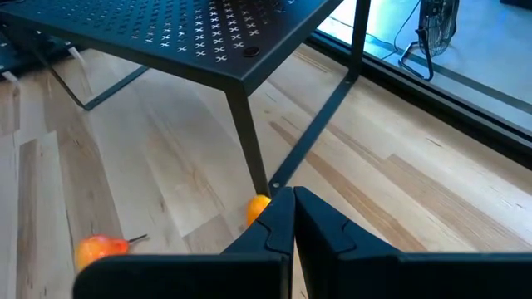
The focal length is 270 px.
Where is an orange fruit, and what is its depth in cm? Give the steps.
Location: (255, 203)
Endpoints: (246, 218), (264, 196)
Span in the image = √((264 − 246)² + (218 − 196)²) = 28 px
Physical span ≈ 2.2 cm
Depth = focal length × physical span / span in the image = 270 × 2.2 / 28 = 21.2 cm
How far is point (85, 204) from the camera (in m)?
0.267
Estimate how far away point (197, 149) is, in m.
0.298
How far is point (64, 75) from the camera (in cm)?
44.9
